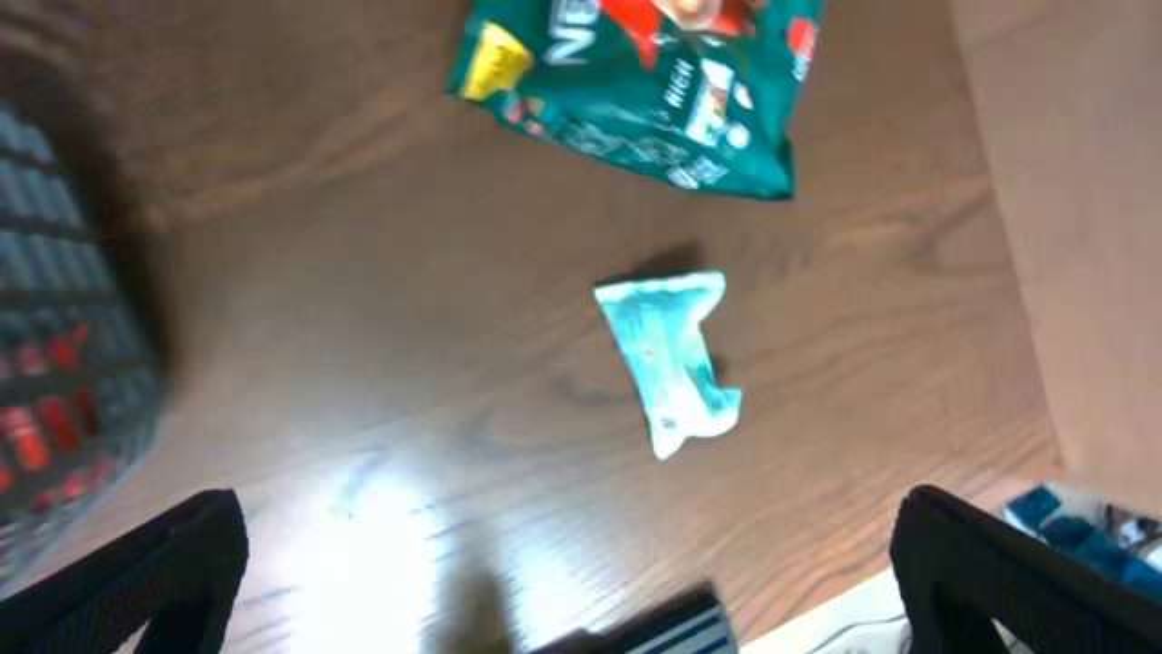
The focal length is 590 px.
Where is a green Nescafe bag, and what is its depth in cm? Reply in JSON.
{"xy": [650, 82], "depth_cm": 34.0}
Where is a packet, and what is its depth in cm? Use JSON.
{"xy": [656, 309], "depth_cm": 39.8}
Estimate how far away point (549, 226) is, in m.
0.41
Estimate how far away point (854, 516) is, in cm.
48.6
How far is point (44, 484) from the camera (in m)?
0.21
